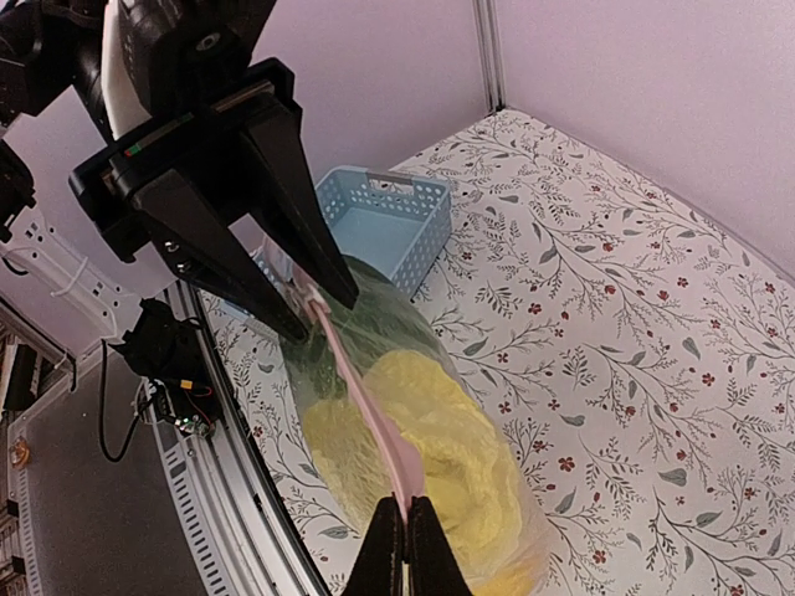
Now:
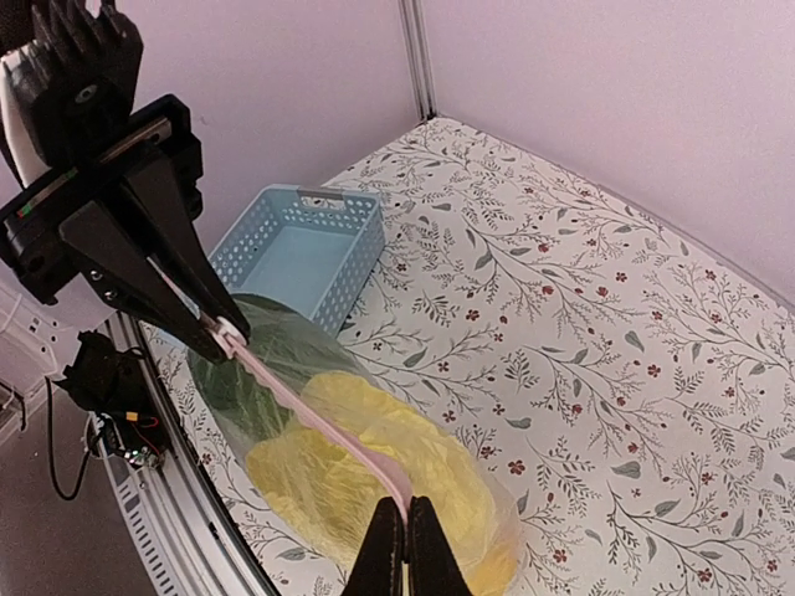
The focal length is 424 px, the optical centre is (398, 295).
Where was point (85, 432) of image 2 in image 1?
[135, 397]
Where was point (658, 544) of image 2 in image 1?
[696, 555]
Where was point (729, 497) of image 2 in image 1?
[769, 515]
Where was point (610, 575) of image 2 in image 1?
[646, 581]
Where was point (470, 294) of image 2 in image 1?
[533, 288]
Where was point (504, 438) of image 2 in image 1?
[557, 434]
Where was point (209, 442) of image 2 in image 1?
[261, 415]
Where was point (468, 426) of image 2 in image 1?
[523, 419]
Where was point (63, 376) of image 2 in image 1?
[122, 341]
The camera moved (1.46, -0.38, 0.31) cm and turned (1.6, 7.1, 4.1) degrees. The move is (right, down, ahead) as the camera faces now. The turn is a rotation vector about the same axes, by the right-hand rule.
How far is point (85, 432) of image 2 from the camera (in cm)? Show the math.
In image 1: (135, 397)
Lens distortion: too large to triangulate
Depth ≈ 49.9 cm
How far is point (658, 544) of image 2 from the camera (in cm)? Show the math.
In image 1: (696, 555)
Lens distortion: too large to triangulate
Depth ≈ 31.6 cm
